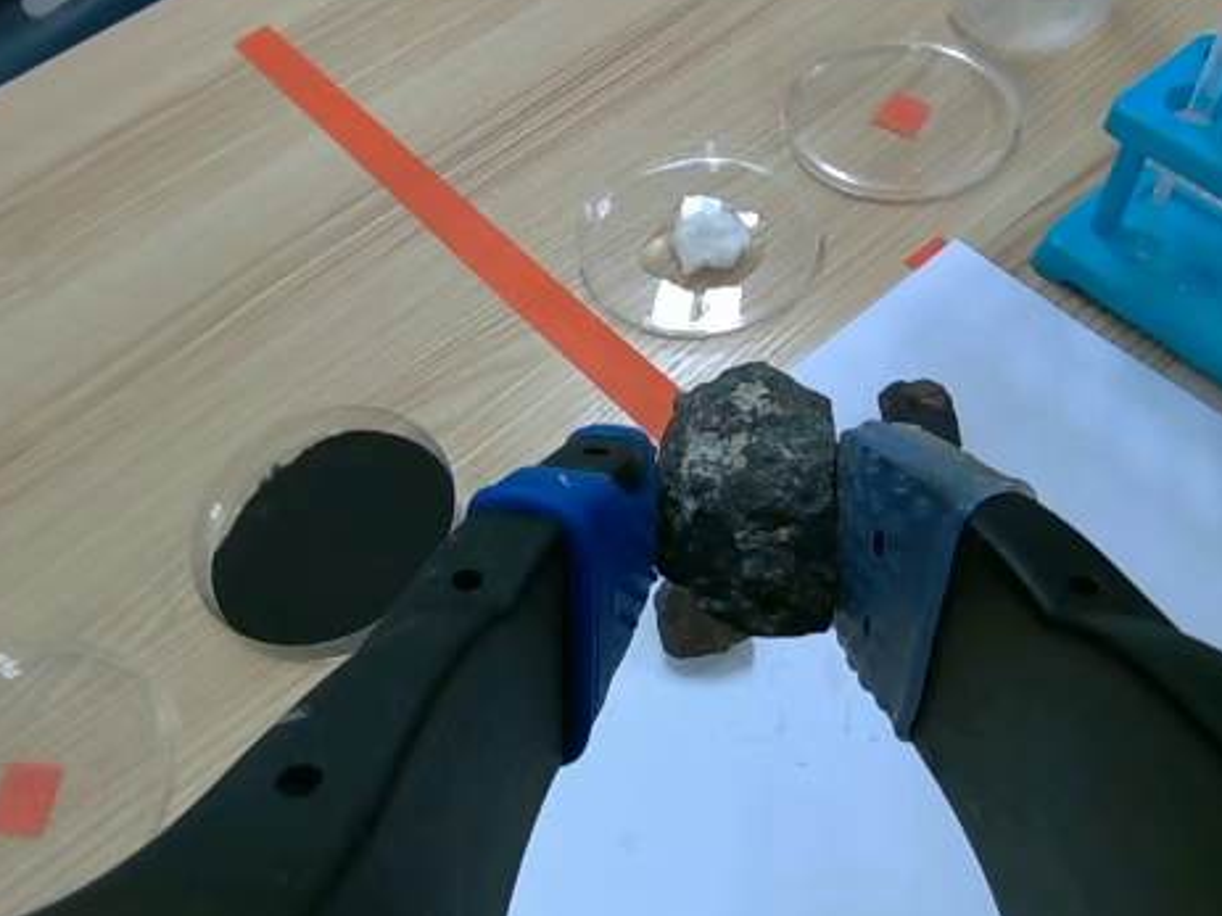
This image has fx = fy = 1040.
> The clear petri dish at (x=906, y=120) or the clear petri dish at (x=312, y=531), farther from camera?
the clear petri dish at (x=906, y=120)
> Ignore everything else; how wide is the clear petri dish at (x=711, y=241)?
0.091 metres
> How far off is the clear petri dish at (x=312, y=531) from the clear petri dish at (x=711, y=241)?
0.173 metres
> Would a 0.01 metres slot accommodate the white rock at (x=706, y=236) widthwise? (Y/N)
N
